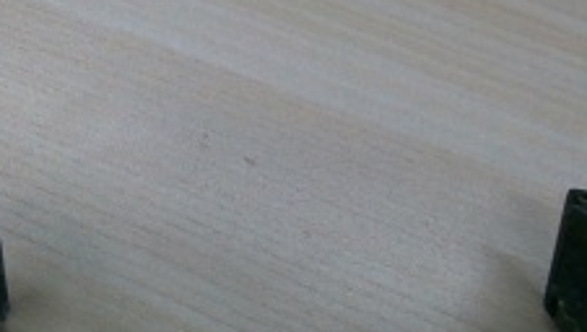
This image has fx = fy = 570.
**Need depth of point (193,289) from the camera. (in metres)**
~0.099m.

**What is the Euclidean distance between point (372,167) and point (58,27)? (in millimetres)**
~76mm.

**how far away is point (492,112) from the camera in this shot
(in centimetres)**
~12.4cm.

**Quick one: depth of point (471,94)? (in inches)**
~4.9in.

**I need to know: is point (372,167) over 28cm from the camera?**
No.

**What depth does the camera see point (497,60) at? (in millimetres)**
~130mm.

